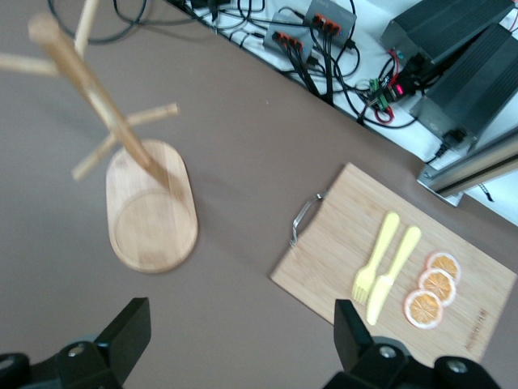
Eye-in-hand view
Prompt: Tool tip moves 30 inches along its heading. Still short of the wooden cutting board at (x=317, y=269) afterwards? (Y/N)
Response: N

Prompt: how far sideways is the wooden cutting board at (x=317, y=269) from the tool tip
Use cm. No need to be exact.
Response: Right 10 centimetres

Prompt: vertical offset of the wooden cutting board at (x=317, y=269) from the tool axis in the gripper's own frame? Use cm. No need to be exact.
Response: Down 8 centimetres

